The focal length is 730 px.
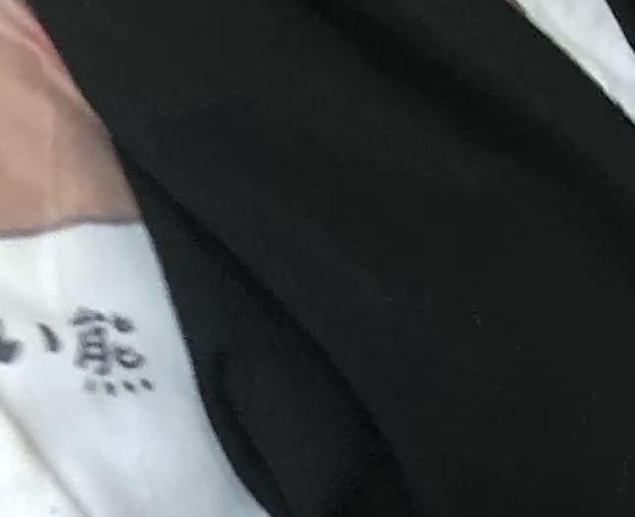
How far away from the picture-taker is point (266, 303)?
0.183m

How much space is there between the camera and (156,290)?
18.7cm

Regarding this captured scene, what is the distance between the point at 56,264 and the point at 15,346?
26 millimetres

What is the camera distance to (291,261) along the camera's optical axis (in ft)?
0.625

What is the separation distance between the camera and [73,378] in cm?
16.3

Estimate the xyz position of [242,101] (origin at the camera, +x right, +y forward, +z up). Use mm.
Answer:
(-22, 214, 47)

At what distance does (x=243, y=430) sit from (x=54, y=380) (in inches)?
1.83

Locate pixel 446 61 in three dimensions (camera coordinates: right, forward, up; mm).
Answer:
(44, 239, 68)

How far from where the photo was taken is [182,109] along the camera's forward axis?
0.206m

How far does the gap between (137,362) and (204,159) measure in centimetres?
6.0

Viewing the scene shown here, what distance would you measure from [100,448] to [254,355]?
4.3cm

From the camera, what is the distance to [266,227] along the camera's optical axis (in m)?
0.192

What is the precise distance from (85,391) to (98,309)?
23 mm

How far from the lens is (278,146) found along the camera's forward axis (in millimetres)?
209

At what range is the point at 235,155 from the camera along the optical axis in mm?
203

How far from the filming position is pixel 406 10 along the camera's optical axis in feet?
0.791

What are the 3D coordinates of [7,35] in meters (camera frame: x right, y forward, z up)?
(-0.095, 0.203, 0.072)
